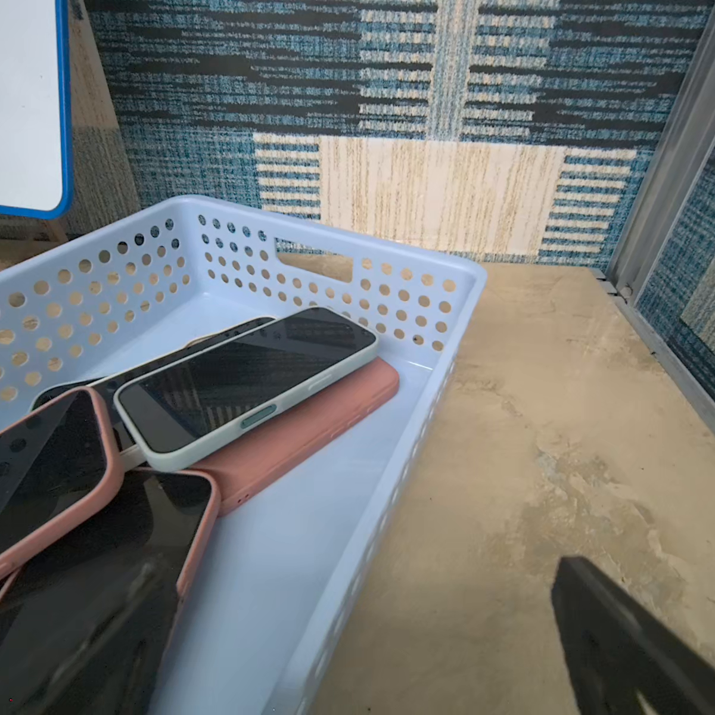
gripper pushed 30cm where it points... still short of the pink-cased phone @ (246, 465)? no
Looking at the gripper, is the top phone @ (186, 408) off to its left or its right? left
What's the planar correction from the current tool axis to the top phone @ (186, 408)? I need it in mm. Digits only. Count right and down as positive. (-101, 37)
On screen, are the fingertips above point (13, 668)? yes
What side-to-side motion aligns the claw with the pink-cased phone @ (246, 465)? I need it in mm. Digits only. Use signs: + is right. -68
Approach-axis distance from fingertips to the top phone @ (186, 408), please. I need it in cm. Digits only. 12.4
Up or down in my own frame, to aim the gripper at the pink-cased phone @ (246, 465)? down
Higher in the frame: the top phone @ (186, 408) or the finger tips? the top phone @ (186, 408)
